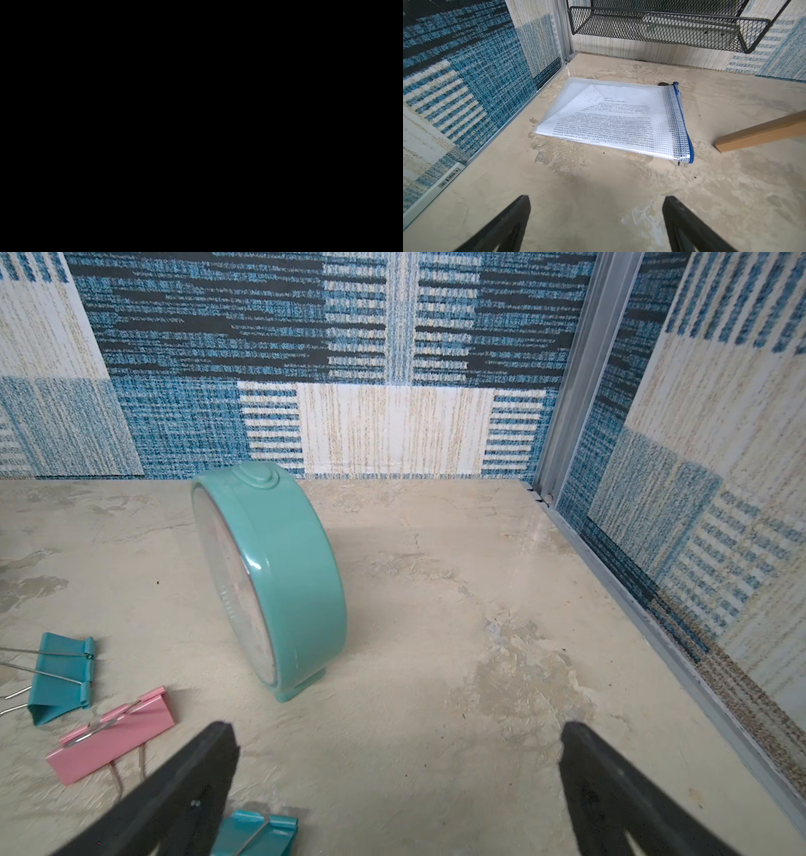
Operator: Along the approach vector, what's the offset from the TCP to the white sticker at x=449, y=177? Measure in cm.
Robot: around 8 centimeters
Operator: What left-right shift would put the TCP in line with the white sticker at x=449, y=177? Measure in cm.
Robot: 21 centimeters left
